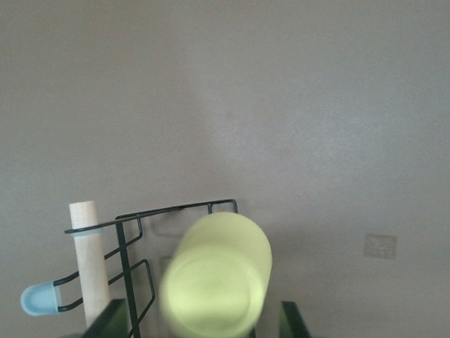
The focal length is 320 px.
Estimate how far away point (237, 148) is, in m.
0.329
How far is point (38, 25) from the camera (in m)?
0.358
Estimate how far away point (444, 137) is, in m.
0.300
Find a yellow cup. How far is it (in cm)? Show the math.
Pixel: (214, 284)
Endpoints: (173, 257), (262, 302)
Span in pixels = sqrt((262 - 173)^2 + (302 - 257)^2) = 100 px
True span: about 5.1 cm
Depth = focal length * true span / span in pixels = 320 * 5.1 / 100 = 16.3 cm
